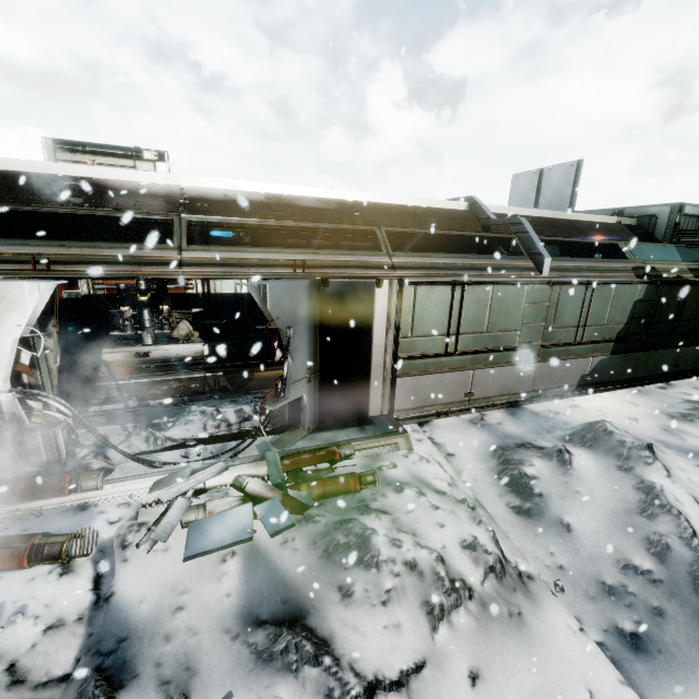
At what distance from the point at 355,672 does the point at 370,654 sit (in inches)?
9.5

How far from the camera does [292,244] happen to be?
47.0 ft

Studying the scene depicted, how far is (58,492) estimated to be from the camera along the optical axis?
4.49m

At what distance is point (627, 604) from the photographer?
412cm

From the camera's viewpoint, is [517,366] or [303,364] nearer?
[303,364]

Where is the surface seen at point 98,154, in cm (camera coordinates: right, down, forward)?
(-622, -484, 868)

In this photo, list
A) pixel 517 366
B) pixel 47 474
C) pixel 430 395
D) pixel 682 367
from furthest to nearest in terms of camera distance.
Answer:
pixel 682 367, pixel 517 366, pixel 430 395, pixel 47 474

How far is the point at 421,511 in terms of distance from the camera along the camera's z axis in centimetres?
451

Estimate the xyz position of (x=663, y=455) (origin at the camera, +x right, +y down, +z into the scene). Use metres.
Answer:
(5.45, 1.85, 6.07)

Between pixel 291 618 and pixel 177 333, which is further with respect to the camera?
pixel 177 333

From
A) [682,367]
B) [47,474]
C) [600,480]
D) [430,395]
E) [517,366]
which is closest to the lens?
[47,474]

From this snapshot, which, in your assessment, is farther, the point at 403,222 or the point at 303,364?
the point at 403,222

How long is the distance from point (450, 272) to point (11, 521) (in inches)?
300

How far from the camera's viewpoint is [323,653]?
2.91 meters

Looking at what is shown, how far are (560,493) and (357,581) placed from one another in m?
3.62

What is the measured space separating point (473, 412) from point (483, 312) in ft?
7.27

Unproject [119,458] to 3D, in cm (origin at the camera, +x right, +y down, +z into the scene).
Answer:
(-349, 165, 530)

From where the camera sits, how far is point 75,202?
19.9ft

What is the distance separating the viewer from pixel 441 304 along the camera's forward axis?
6609mm

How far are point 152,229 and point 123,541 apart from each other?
9.01m

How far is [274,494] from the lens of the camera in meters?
4.71

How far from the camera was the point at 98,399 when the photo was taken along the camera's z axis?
8273 millimetres

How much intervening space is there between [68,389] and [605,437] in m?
11.8
